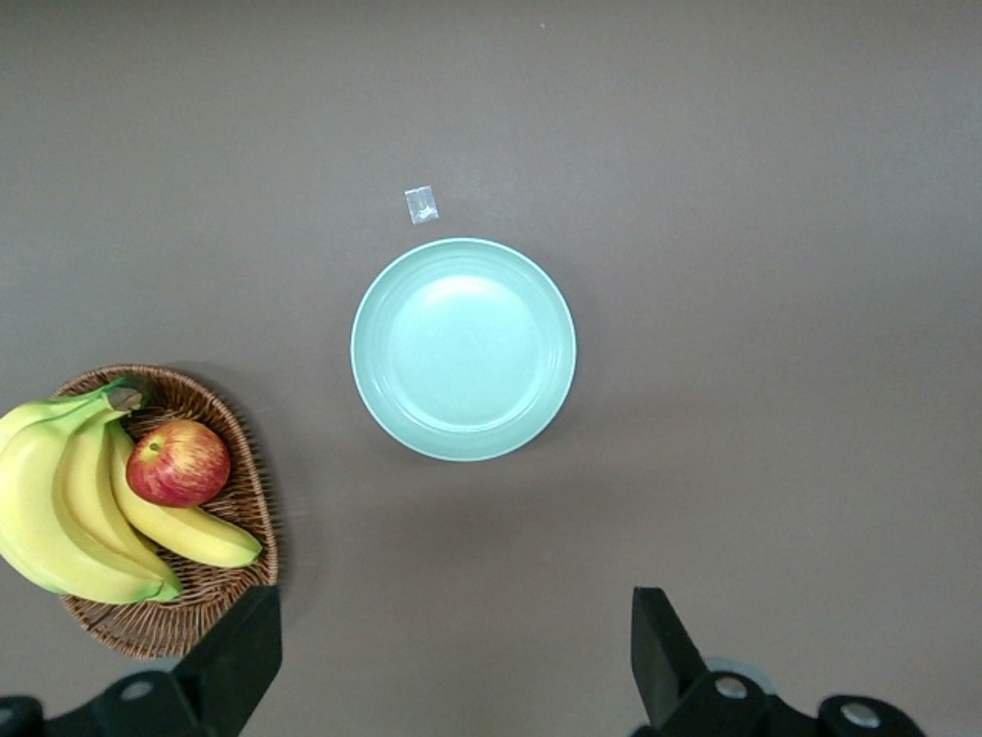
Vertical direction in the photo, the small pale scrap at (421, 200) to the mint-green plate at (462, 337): down.
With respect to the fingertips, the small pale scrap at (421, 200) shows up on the left side of the frame.
